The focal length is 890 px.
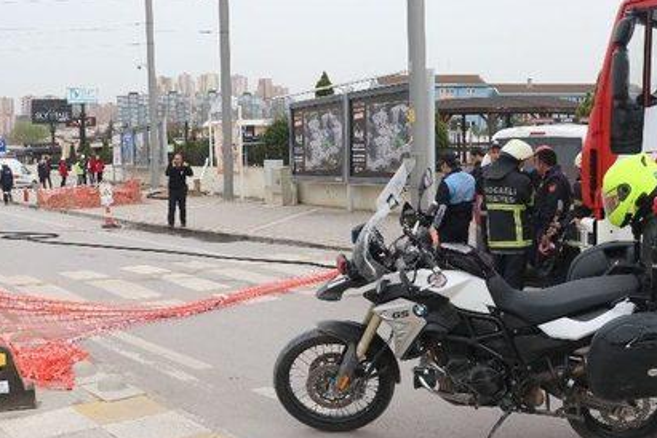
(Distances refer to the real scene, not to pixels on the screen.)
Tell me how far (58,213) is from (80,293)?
1879 cm

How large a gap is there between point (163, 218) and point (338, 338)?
19.5 m

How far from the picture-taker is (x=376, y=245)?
5.07 metres

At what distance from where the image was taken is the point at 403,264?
4960 mm

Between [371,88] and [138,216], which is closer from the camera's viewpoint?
[371,88]

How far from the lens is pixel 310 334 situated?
5.35m

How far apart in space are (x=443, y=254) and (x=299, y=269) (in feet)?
26.6

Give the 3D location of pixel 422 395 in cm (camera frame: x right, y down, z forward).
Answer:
(65, 122, 615)

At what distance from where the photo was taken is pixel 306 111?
23469mm

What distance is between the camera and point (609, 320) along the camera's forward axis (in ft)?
15.0

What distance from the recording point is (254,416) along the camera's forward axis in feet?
18.9

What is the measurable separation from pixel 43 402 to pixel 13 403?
0.76 feet

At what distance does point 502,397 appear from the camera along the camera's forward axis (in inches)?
191

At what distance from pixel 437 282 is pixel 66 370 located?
3.33m

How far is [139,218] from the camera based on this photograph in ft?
80.7

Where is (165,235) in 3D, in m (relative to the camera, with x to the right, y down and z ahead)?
(-3.64, 0.37, 19.75)

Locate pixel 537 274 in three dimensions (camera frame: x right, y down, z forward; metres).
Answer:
(2.21, 0.58, 9.46)

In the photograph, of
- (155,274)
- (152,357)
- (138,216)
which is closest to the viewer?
(152,357)

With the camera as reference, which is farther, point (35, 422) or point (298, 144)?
point (298, 144)

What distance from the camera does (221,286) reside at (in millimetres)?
11355

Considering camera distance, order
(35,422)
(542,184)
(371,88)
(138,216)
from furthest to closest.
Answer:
(138,216) → (371,88) → (542,184) → (35,422)

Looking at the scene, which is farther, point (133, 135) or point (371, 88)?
point (133, 135)

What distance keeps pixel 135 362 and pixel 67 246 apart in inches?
391
